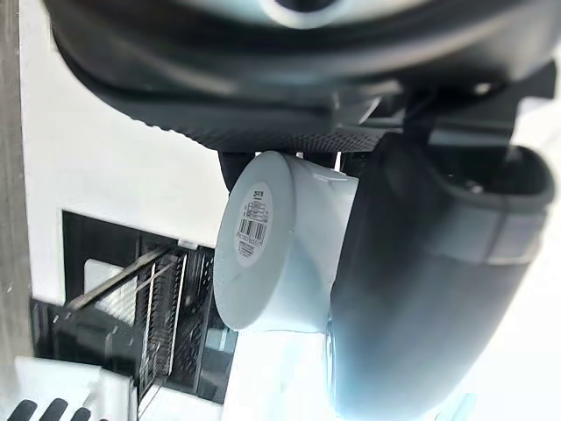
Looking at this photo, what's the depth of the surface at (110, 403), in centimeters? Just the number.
52.4

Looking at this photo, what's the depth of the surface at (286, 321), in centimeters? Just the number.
8.3

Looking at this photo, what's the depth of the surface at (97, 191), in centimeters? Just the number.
79.4

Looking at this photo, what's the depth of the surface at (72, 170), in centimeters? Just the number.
78.4

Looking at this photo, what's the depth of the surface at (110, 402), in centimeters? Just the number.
52.3

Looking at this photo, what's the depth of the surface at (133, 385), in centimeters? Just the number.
51.0

